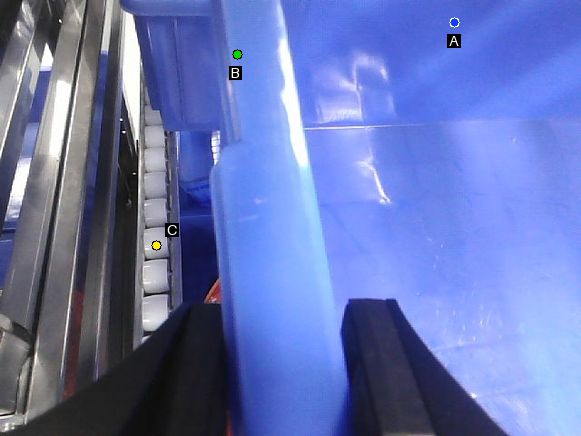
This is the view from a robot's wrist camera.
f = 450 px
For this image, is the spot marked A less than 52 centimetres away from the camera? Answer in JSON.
{"estimate": true}
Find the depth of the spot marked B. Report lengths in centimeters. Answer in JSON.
{"estimate_cm": 11.8}
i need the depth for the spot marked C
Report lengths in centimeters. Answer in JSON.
{"estimate_cm": 44.0}
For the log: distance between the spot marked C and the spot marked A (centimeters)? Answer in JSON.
{"estimate_cm": 32.6}
